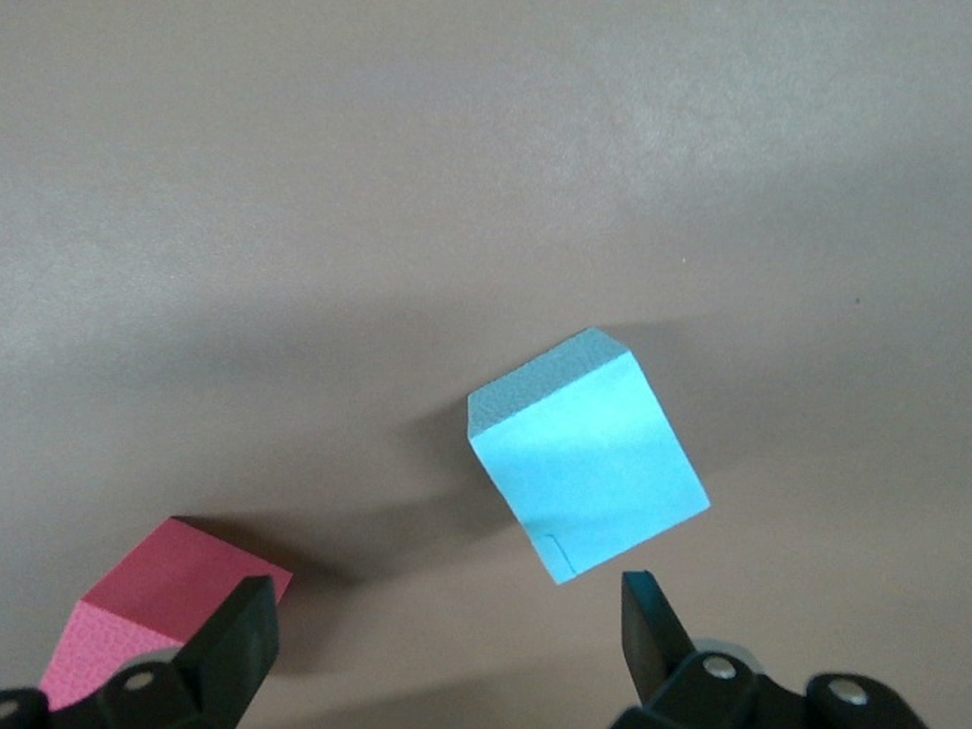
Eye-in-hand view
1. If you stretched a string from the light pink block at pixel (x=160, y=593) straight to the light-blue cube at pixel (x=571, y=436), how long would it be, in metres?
about 0.163 metres
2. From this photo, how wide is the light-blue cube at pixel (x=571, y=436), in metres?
about 0.056 metres
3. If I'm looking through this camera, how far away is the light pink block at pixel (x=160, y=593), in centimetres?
about 21.5 centimetres
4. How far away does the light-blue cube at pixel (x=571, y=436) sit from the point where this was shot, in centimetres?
about 18.7 centimetres
